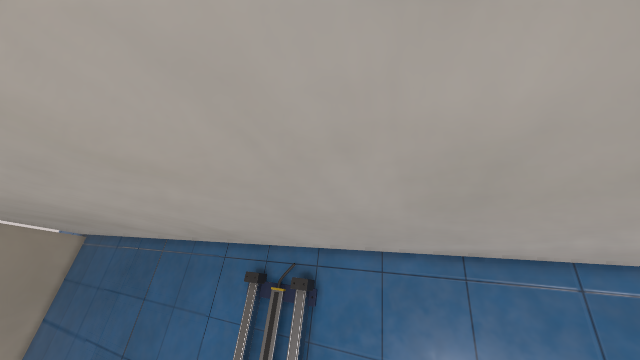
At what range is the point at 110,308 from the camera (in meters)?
1.286

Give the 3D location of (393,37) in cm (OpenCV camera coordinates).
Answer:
(3.7, -7.3, 11.5)

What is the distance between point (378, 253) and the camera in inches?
31.96

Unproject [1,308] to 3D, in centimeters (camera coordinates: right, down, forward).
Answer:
(-195.5, 78.9, 137.9)

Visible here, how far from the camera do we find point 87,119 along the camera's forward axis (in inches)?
8.61

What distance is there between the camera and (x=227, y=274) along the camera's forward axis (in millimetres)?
1048

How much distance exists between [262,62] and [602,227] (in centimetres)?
51.3

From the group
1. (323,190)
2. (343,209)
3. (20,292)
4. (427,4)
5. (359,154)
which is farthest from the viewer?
(20,292)

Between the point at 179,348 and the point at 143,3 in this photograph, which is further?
the point at 179,348

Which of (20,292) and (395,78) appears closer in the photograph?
(395,78)

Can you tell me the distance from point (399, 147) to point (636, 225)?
0.391 meters

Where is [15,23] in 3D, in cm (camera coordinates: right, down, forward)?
(-17.8, -9.2, 13.2)

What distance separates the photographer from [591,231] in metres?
0.354

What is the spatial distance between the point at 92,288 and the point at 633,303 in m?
2.408

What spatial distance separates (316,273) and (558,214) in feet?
2.411

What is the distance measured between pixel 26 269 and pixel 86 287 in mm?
418

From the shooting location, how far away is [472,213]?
1.114 ft

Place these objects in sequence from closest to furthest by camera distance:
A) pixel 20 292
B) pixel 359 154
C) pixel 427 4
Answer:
1. pixel 427 4
2. pixel 359 154
3. pixel 20 292

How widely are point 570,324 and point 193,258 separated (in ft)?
4.690

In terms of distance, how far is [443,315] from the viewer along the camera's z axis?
0.666 meters

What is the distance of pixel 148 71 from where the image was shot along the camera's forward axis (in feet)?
0.505

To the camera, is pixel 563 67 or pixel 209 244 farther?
pixel 209 244

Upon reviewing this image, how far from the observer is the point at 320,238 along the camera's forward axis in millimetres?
702
